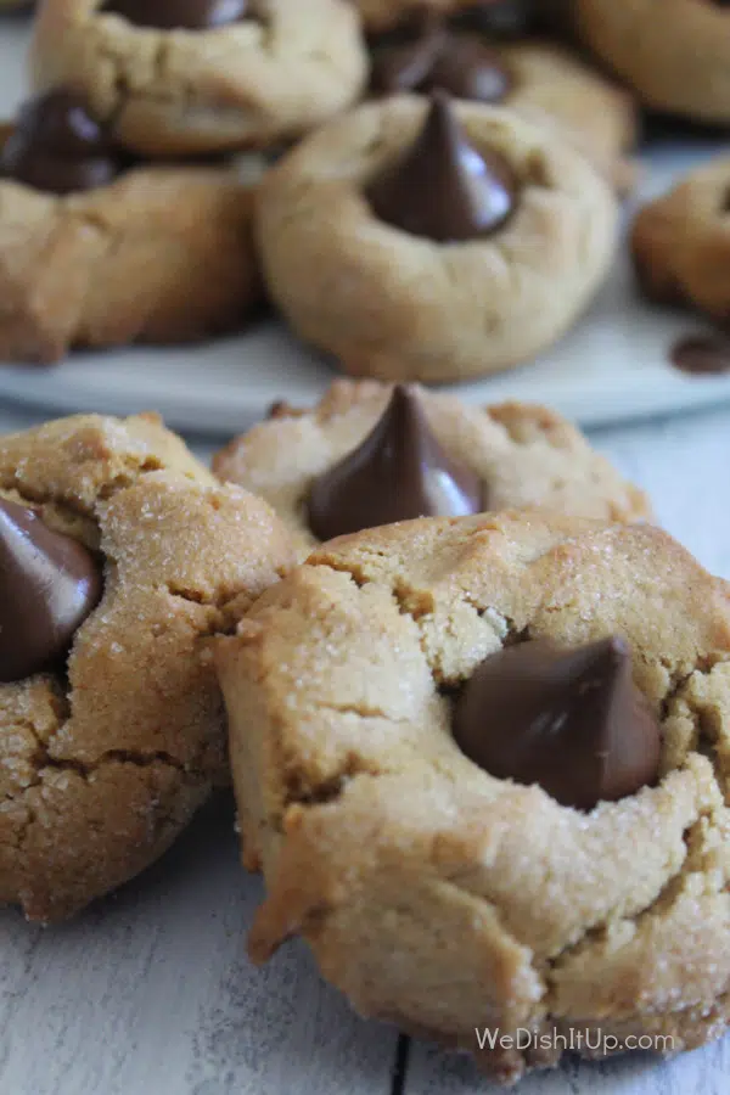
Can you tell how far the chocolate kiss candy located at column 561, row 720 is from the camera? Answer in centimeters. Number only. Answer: 19.8
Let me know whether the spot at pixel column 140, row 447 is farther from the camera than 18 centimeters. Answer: yes
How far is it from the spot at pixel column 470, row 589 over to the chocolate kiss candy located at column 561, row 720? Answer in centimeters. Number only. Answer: 2.3
